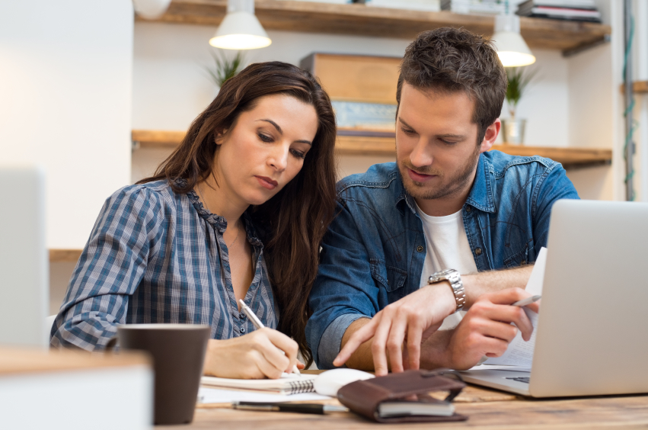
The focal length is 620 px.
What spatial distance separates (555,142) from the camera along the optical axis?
128 inches

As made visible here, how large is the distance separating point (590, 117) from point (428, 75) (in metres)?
2.03

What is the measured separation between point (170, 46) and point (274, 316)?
179cm

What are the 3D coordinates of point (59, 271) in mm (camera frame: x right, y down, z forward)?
(-1119, 236, 2627)

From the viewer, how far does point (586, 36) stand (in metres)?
3.01

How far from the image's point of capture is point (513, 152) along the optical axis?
9.35 ft

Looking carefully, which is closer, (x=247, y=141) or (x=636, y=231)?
(x=636, y=231)

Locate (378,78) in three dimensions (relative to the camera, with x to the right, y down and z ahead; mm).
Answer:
(251, -622, 2848)

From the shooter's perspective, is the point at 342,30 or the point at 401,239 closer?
the point at 401,239

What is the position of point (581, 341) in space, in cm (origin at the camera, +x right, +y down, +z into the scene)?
(34, 17, 83)

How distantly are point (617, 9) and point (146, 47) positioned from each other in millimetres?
2233

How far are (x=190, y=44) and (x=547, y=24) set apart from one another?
65.2 inches

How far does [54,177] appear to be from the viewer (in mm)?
2418

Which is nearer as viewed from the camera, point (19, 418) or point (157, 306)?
point (19, 418)

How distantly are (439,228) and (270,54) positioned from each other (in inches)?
65.0

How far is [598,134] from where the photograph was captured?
3062 mm

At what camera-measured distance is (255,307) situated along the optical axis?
142cm

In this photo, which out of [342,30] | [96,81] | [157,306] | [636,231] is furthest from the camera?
[342,30]

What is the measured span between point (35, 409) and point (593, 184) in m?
3.16

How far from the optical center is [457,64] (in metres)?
1.43

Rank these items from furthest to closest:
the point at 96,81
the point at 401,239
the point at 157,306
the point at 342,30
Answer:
the point at 342,30 → the point at 96,81 → the point at 401,239 → the point at 157,306

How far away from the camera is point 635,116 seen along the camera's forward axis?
2.98 metres

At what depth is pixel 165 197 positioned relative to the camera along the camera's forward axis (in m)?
1.33
